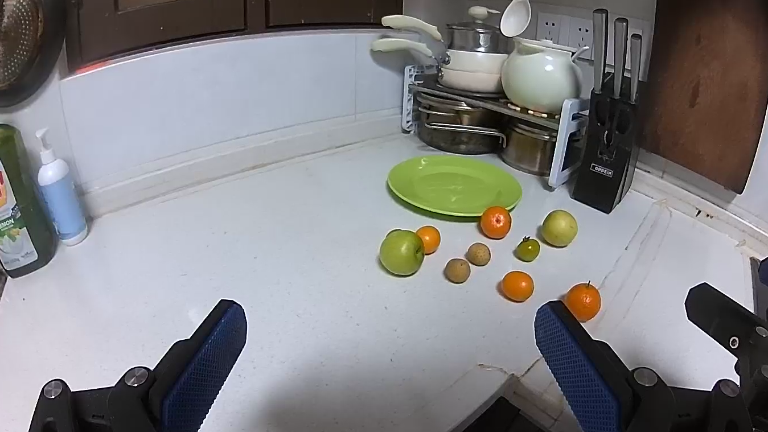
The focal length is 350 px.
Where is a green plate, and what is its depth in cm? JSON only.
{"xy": [446, 185], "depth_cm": 59.4}
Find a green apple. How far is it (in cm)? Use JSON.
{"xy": [402, 252], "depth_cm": 36.9}
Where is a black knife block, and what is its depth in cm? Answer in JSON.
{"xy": [611, 144], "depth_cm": 49.6}
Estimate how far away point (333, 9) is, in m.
0.690
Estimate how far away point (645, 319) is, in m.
0.311
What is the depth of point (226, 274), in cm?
37.3
